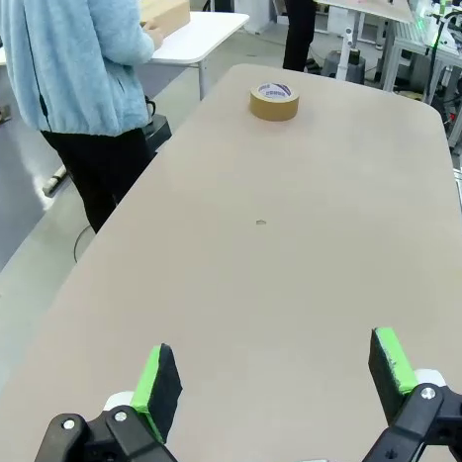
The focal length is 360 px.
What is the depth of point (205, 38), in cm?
114.6
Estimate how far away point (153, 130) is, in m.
1.557
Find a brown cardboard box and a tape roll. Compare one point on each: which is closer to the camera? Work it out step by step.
Brown cardboard box: at (170, 14), depth ≈ 112.0 cm
Tape roll: at (273, 101), depth ≈ 72.5 cm
Depths: 72.5 < 112.0
Closer: tape roll
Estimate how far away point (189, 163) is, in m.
0.655
